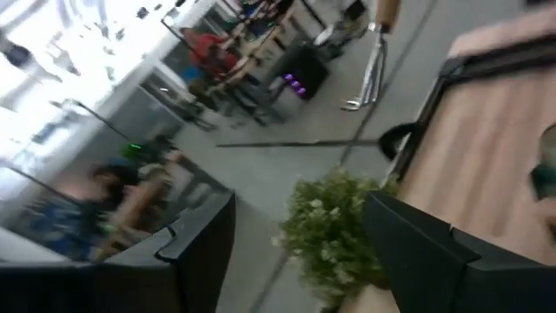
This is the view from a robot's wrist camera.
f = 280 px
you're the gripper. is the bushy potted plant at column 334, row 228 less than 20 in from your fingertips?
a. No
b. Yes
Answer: b
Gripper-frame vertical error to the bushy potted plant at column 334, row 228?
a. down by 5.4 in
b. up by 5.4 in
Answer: a
